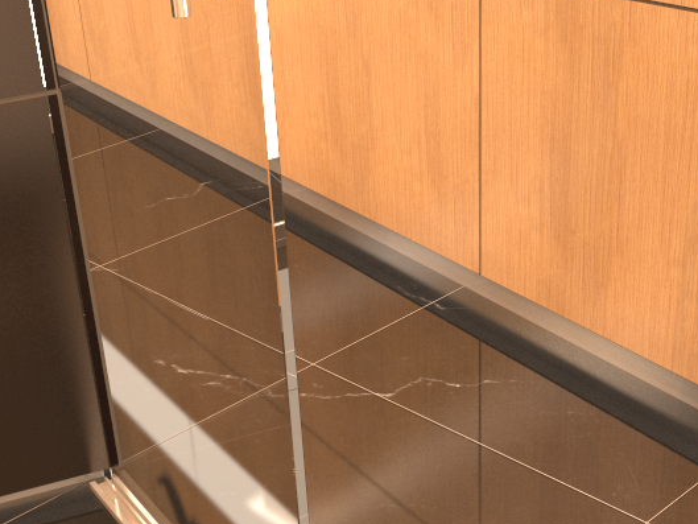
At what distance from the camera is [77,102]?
2.09 metres

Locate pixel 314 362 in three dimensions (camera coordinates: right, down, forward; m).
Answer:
(-0.09, 0.27, 3.12)

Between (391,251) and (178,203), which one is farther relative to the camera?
(391,251)

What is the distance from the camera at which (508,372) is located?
302 centimetres

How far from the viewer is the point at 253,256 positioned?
5.41ft

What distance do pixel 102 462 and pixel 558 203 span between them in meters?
1.28

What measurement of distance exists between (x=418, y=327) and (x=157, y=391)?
1231mm

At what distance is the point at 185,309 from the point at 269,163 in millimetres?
474

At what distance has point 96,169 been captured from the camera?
6.90 ft

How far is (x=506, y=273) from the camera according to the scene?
10.5 ft

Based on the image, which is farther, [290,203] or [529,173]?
[290,203]

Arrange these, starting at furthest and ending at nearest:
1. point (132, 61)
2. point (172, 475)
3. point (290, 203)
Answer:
point (290, 203), point (172, 475), point (132, 61)

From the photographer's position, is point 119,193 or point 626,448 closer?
point 119,193

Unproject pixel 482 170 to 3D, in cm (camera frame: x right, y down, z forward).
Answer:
(35, -24, 317)

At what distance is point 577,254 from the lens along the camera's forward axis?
2.95 metres

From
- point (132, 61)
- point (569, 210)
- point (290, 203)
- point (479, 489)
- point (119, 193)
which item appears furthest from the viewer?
point (290, 203)

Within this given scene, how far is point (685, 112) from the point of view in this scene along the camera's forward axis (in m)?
2.55

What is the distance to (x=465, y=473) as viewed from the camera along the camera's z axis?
2.63 meters

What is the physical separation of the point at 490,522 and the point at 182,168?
112 cm

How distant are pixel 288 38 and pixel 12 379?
178 centimetres

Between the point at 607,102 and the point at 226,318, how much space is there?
1287mm

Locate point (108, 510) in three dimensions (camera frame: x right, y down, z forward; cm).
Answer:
(-53, 55, 254)

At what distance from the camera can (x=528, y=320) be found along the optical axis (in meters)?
3.28
